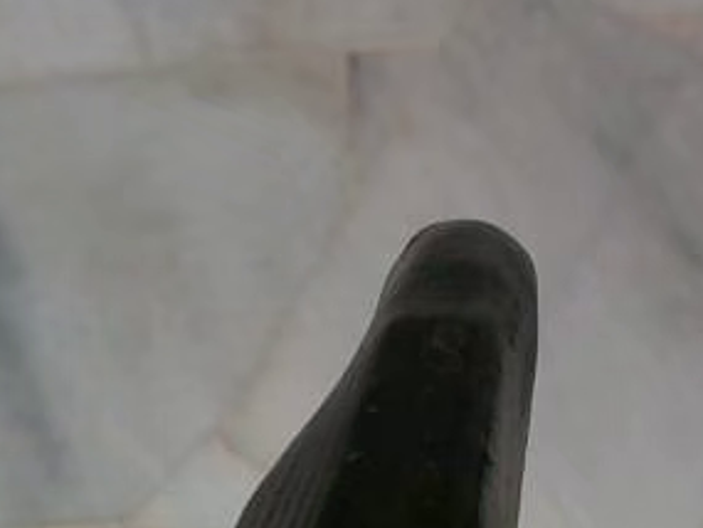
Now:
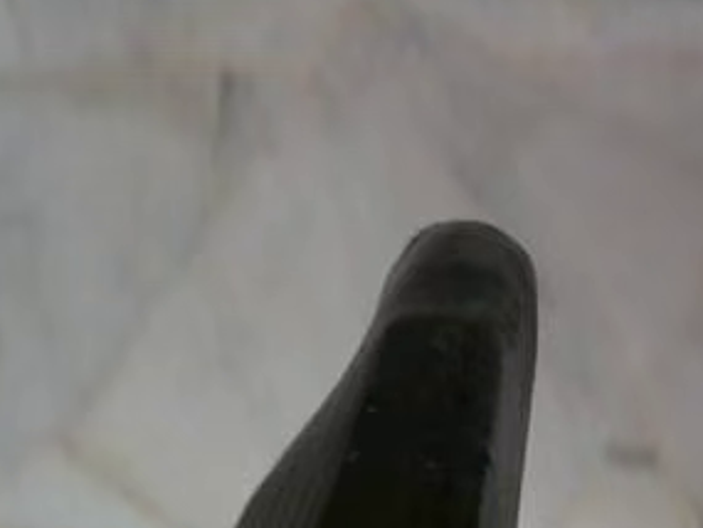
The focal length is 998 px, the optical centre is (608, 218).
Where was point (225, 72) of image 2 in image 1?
[351, 53]
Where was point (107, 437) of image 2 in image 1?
[266, 428]
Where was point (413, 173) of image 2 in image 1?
[553, 144]
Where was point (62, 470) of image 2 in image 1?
[224, 462]
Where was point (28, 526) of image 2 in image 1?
[195, 520]
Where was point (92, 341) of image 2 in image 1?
[242, 333]
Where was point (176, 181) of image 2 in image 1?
[312, 167]
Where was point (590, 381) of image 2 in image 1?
out of view
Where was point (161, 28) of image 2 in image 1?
[279, 13]
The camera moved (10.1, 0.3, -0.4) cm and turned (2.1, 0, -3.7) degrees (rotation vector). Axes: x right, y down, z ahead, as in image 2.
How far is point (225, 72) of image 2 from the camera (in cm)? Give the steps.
Match in image 1: (351, 53)
Lens distortion: small
Without the rotation = (351, 53) rotated by (-2.1, 0, 3.7) degrees = (362, 74)
Shift in x = 362 − 225 = 137 px
Pixels from centre = 362 − 608 = -246 px
Depth = (focal length × move right − pixels from centre × move ahead) ÷ shift = (998 × 10.1 − (-246) × (-0.4)) ÷ 137 = (10079.8 − 98.4) ÷ 137 = 9981.4 ÷ 137 = 72.9 cm
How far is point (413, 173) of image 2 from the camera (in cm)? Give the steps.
Match in image 1: (553, 144)
Lens distortion: small
Without the rotation = (553, 144) rotated by (-2.1, 0, 3.7) degrees = (557, 177)
Shift in x = 557 − 413 = 144 px
Pixels from centre = 557 − 608 = -51 px
Depth = (focal length × move right − pixels from centre × move ahead) ÷ shift = (998 × 10.1 − (-51) × (-0.4)) ÷ 144 = (10079.8 − 20.4) ÷ 144 = 10059.4 ÷ 144 = 69.9 cm
